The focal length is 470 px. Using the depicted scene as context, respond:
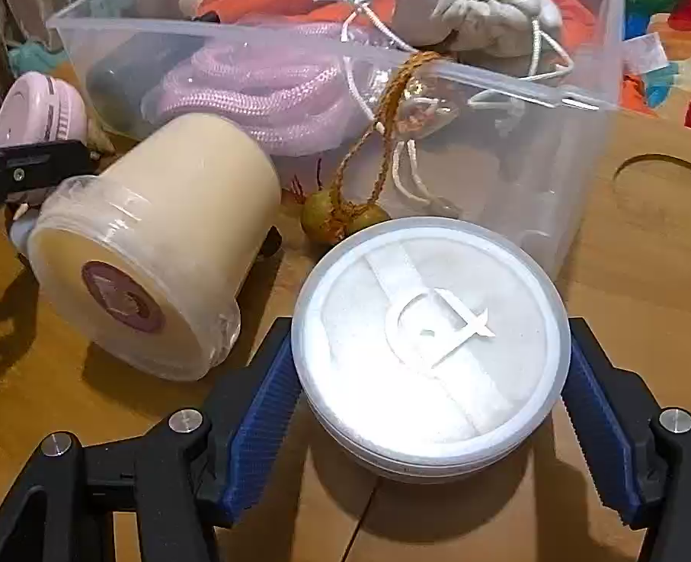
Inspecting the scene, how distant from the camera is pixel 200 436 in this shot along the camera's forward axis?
0.078 meters

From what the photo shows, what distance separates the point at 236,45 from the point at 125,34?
0.210ft

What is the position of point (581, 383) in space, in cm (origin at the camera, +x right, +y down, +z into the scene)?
(4.8, 2.3, 8.8)

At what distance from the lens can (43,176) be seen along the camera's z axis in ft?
0.524

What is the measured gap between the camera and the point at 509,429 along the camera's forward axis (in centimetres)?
8.8

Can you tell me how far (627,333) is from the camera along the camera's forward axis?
5.52 inches

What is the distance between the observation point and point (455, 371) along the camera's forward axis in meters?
0.097

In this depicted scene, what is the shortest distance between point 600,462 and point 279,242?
0.135 meters

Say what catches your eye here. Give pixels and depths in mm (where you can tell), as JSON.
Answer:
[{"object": "orange beaded cord", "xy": [381, 153]}, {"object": "cream cylinder", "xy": [159, 238], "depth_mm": 107}, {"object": "white round container", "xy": [430, 341], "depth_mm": 101}, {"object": "worktop", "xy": [686, 314], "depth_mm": 140}]

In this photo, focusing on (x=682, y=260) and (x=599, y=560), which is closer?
(x=599, y=560)

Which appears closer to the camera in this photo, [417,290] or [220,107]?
[417,290]

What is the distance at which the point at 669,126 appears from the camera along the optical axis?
198 millimetres

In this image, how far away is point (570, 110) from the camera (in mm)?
96

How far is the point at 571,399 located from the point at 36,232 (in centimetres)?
14.0

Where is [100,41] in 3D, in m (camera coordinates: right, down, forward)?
(-0.114, -0.098, 0.169)

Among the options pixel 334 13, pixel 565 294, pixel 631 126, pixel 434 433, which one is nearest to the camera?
pixel 434 433

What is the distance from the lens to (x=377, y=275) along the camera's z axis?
0.110 metres

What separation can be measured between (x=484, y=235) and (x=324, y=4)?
242 millimetres
